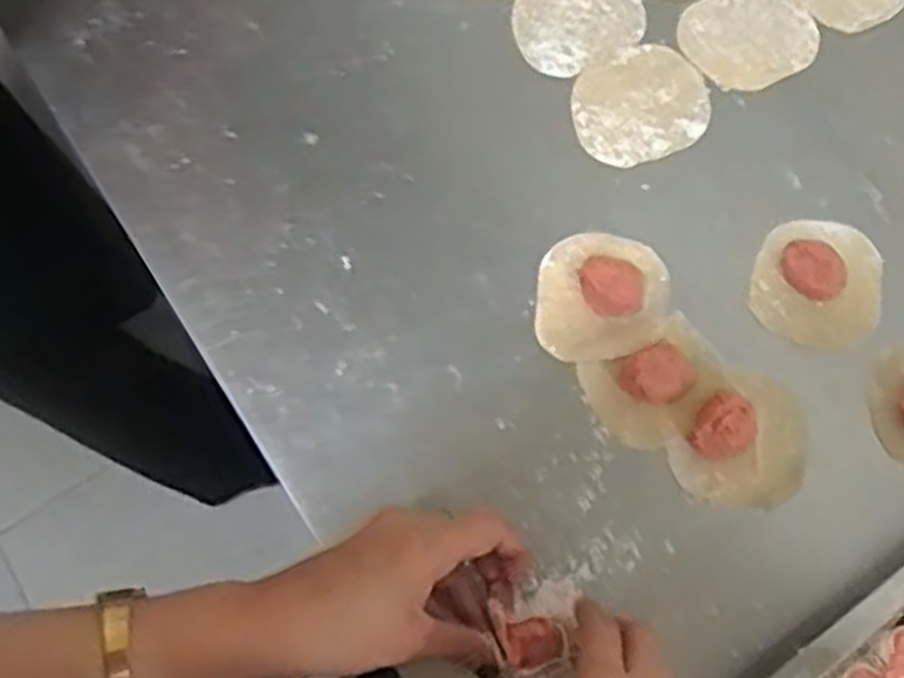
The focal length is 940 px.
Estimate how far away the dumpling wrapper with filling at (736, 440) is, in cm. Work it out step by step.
Opposite edges: (666, 445), (806, 445)
True size ≈ 7.5 cm
Apparent size = 806 - 666 = 140 px
Depth = focal length × true size / apparent size = 940 × 7.5 / 140 = 50.4 cm
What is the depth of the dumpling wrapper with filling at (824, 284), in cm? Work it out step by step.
Opposite edges: (749, 284), (881, 284)
True size ≈ 7.7 cm
Apparent size = 881 - 749 = 132 px
Depth = focal length × true size / apparent size = 940 × 7.7 / 132 = 54.8 cm
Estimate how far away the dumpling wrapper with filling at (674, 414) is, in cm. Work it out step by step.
Opposite edges: (597, 420), (717, 357)
True size ≈ 7.6 cm
Apparent size = √((717 - 597)² + (420 - 357)²) = 136 px
Depth = focal length × true size / apparent size = 940 × 7.6 / 136 = 52.5 cm
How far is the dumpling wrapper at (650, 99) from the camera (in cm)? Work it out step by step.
Opposite edges: (570, 106), (711, 106)
True size ≈ 8.9 cm
Apparent size = 711 - 570 = 141 px
Depth = focal length × true size / apparent size = 940 × 8.9 / 141 = 59.3 cm
